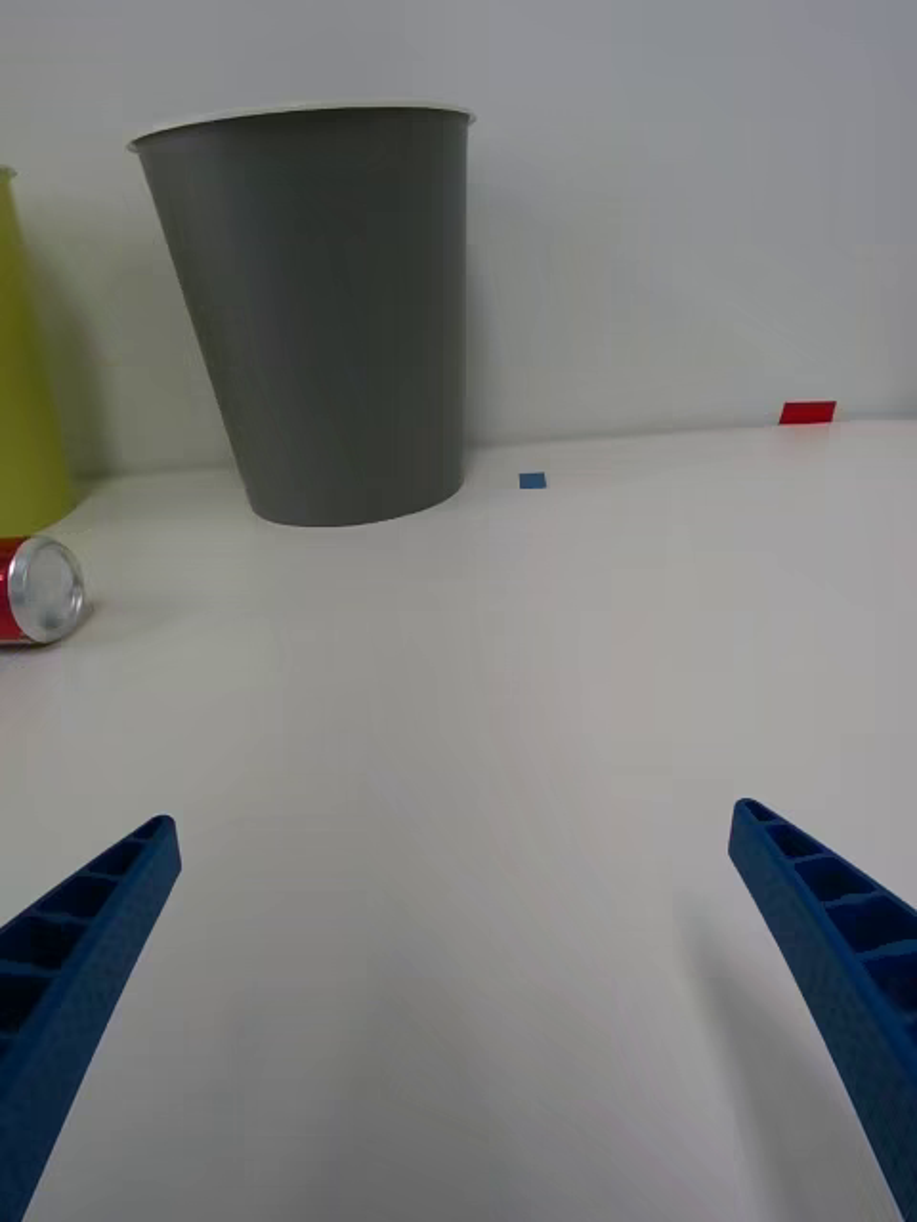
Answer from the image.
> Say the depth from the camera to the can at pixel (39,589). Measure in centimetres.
35.5cm
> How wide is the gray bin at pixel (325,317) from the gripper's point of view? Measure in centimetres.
17.0cm
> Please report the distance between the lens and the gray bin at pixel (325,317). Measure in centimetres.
42.3cm
